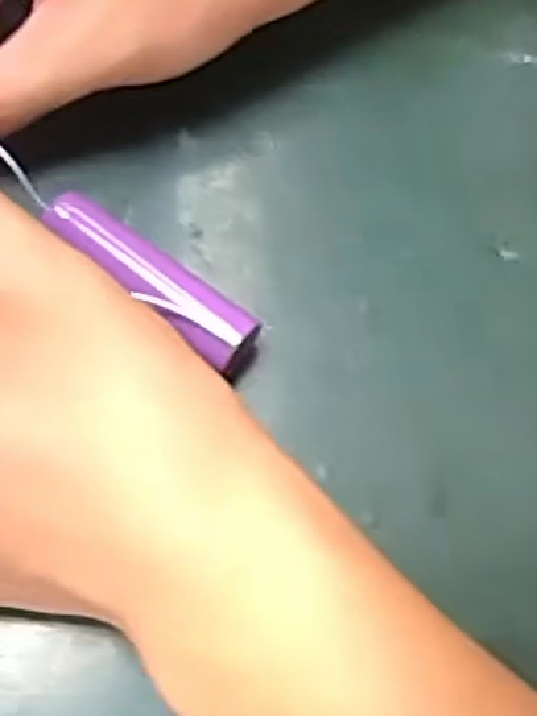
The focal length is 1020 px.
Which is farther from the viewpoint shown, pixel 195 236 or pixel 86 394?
pixel 195 236

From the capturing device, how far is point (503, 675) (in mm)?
217

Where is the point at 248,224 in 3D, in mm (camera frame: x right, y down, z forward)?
(-6, -39, 292)

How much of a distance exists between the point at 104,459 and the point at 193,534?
0.023 m

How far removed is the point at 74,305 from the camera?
0.716 feet

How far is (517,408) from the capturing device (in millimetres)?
281

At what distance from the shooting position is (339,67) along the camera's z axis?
1.026 ft

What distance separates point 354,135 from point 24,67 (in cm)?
10.1

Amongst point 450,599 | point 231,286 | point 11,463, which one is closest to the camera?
point 11,463

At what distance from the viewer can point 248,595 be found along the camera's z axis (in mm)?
201

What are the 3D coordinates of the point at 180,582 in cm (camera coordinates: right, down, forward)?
(-1.8, 4.4, 20.4)

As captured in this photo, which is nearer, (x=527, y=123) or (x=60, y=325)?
(x=60, y=325)

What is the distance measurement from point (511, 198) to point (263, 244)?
0.246 feet

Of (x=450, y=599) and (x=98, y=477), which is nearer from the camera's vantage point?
(x=98, y=477)

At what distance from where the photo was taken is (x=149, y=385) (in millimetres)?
211

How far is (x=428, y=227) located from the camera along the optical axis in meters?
0.296

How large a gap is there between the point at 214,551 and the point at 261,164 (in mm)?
137

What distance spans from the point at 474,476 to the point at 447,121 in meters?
0.109

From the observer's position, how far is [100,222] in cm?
26.9

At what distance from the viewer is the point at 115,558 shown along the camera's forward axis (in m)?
0.207

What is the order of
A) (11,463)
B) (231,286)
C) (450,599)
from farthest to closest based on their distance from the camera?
(231,286) > (450,599) > (11,463)

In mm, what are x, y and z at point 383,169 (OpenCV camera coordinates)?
(34, -56, 302)
